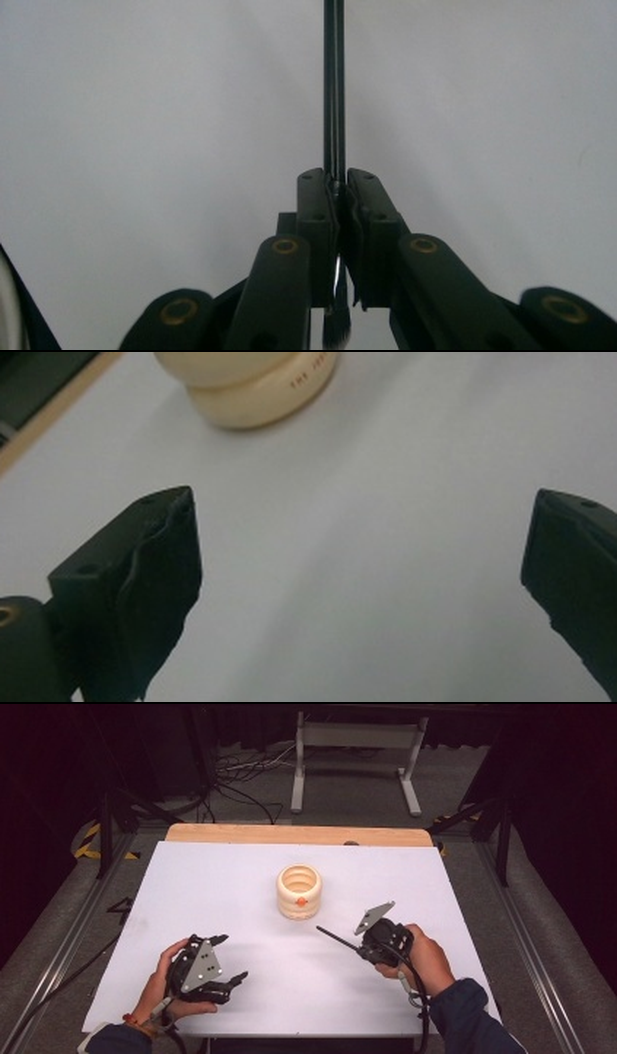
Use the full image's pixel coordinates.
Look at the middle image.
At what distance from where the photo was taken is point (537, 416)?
0.647ft

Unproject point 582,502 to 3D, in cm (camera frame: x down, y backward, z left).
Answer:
(-0.5, -8.8, -5.8)

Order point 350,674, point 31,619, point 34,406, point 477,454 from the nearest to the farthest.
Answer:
point 31,619
point 350,674
point 477,454
point 34,406

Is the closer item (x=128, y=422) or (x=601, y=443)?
(x=601, y=443)

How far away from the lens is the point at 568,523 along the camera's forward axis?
0.084 m

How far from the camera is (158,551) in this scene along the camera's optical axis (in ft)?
0.283

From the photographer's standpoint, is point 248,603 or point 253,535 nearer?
point 248,603

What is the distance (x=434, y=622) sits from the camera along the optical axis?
0.534 ft

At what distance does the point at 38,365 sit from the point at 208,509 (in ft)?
5.285

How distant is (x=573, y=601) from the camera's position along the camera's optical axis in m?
0.083

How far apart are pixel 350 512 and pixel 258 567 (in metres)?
0.052

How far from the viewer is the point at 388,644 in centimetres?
16.6

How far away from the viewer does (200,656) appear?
0.197 metres

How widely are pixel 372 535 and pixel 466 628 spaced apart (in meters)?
0.060

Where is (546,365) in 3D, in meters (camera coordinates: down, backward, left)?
(-0.082, -0.213, -0.121)

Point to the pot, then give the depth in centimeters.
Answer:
(244,352), 22.7 centimeters

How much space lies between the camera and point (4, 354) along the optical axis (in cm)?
153.8

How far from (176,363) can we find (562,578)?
0.220m
